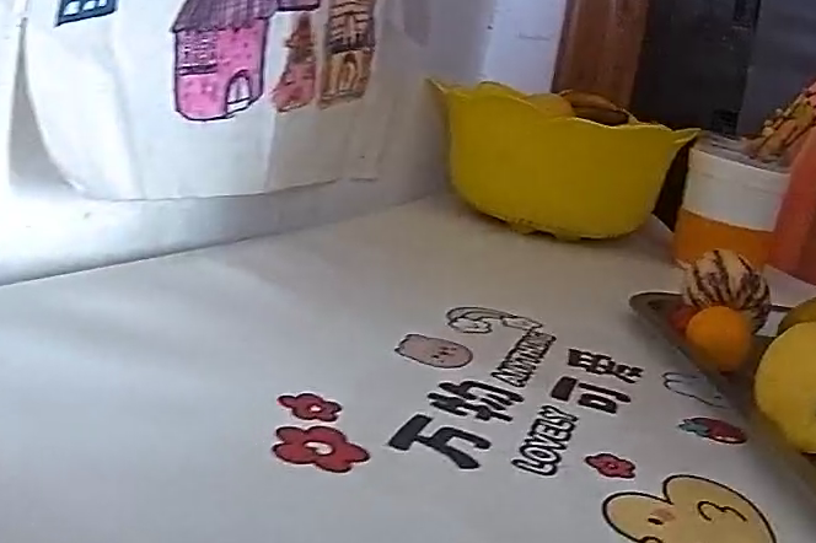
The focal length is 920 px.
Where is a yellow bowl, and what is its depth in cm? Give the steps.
Location: (542, 168)
Endpoints: (448, 144), (659, 188)
Size in pixels = sqrt((659 - 448)**2 + (188 - 144)**2) = 216 px
True size ~ 16.6 cm
Depth = focal length * true size / size in pixels = 920 * 16.6 / 216 = 70.7 cm
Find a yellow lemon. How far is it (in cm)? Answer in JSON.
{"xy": [815, 374], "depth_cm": 33.8}
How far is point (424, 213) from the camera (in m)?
0.701
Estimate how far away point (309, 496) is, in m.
0.259
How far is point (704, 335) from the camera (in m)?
0.441
